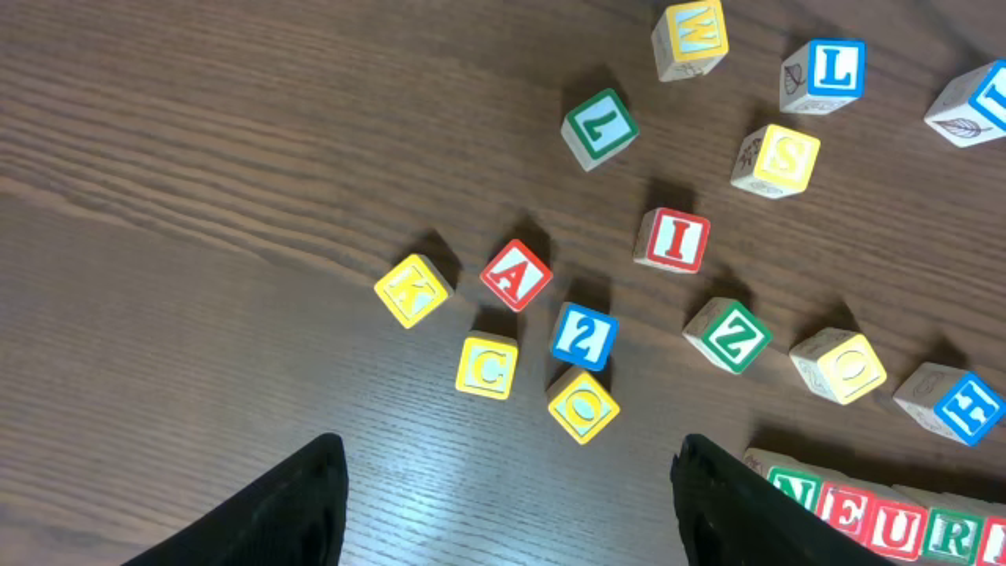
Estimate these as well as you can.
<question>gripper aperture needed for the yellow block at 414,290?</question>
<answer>1.3 inches.</answer>
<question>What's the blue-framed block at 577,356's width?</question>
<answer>1.3 inches.</answer>
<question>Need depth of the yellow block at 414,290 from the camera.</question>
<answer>10.9 inches.</answer>
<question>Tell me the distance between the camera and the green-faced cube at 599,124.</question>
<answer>10.8 inches.</answer>
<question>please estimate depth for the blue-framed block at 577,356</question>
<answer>10.9 inches.</answer>
